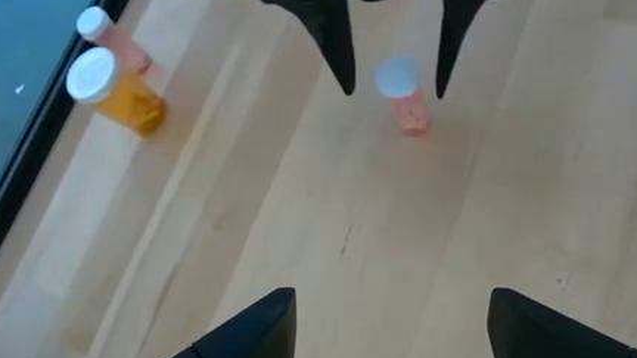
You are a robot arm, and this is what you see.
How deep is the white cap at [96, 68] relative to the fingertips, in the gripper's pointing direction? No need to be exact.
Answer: 284 mm.
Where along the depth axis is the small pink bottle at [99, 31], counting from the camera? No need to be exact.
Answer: 385 mm.
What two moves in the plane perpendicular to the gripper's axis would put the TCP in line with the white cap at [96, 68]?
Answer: Left 202 mm, up 51 mm.
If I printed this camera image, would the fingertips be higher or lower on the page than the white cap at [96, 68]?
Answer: Lower.
